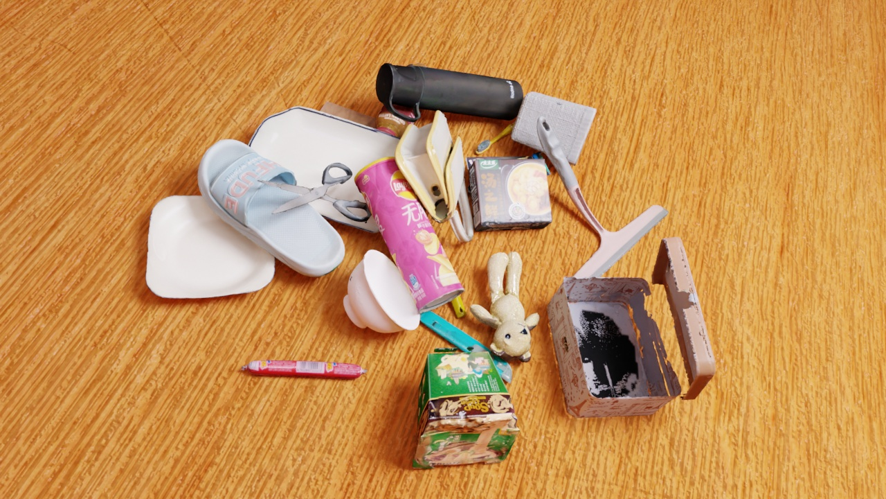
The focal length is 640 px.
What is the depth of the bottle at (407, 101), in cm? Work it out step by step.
Edges: (402, 66), (396, 135)
Real size across the view ≈ 11.4 cm
Size in the image = √((402 − 396)² + (135 − 66)²) = 69 px
Distance = focal length × real size ÷ size in the image = 640 × 11.4 ÷ 69 = 105.7 cm
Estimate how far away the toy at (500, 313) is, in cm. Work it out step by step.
Edges: (492, 254), (526, 361)
Real size across the view ≈ 15.4 cm
Size in the image = √((526 − 492)² + (361 − 254)²) = 112 px
Distance = focal length × real size ÷ size in the image = 640 × 15.4 ÷ 112 = 88.0 cm
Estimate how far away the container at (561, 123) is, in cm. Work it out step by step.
Edges: (519, 111), (586, 137)
Real size across the view ≈ 11.8 cm
Size in the image = √((586 − 519)² + (137 − 111)²) = 72 px
Distance = focal length × real size ÷ size in the image = 640 × 11.8 ÷ 72 = 104.9 cm
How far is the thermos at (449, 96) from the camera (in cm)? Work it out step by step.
Edges: (375, 90), (523, 100)
Real size across the view ≈ 23.6 cm
Size in the image = √((523 − 375)² + (100 − 90)²) = 148 px
Distance = focal length × real size ÷ size in the image = 640 × 23.6 ÷ 148 = 102.1 cm
